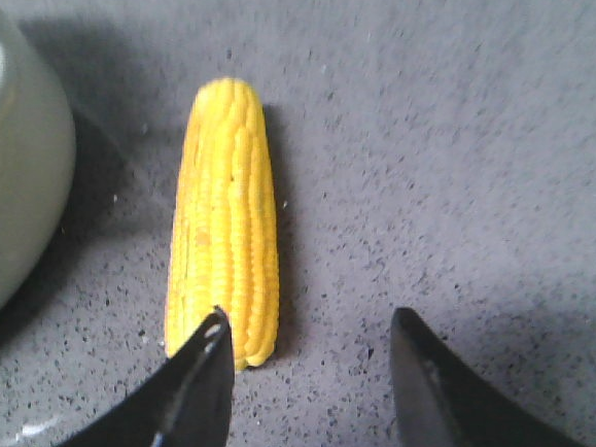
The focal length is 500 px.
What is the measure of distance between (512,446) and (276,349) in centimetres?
19.0

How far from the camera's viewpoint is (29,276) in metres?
0.285

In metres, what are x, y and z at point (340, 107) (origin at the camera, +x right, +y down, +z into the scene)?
(0.026, -0.072, 0.308)

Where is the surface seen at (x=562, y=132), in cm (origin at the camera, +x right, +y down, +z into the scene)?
(14.8, -5.1, 28.0)

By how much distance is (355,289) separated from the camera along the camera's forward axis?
25.6 centimetres

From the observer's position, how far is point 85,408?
0.816ft

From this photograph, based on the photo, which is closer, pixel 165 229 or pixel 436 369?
pixel 436 369

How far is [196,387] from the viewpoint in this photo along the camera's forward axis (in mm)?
86

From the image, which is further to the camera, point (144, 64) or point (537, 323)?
point (144, 64)

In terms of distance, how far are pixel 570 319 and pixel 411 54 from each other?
0.603 ft

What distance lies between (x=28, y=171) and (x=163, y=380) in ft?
0.647

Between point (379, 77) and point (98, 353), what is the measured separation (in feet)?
0.739

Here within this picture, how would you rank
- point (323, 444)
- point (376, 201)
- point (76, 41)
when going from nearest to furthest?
point (323, 444), point (376, 201), point (76, 41)

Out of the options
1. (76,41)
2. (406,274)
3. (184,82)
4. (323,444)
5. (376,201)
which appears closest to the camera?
(323,444)

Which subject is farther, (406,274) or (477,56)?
(477,56)

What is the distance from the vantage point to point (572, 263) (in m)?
0.247

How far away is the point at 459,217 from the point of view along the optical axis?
266mm

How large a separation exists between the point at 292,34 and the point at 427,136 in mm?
123

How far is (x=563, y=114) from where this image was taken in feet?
0.935

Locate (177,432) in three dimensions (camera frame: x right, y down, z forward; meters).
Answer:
(-0.017, 0.030, 0.075)

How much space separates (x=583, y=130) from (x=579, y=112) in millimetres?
12

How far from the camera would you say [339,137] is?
29.9cm

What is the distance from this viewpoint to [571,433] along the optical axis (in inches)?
8.50
